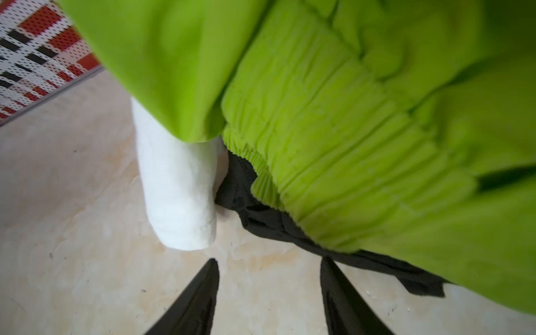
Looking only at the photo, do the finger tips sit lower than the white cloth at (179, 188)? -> Yes.
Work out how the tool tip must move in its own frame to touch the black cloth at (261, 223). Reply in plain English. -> The TCP reaches the black cloth at (261, 223) after a tool-frame translation of 0.7 cm left, 3.1 cm down and 6.3 cm forward.
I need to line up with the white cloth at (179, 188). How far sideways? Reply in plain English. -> For the fingers to line up with the white cloth at (179, 188), the hand should shift 6.3 cm left.
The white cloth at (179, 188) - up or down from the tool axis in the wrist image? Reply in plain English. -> Seen from the hand camera, aiming at the white cloth at (179, 188) calls for a shift up.
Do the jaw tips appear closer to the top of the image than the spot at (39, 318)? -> Yes.
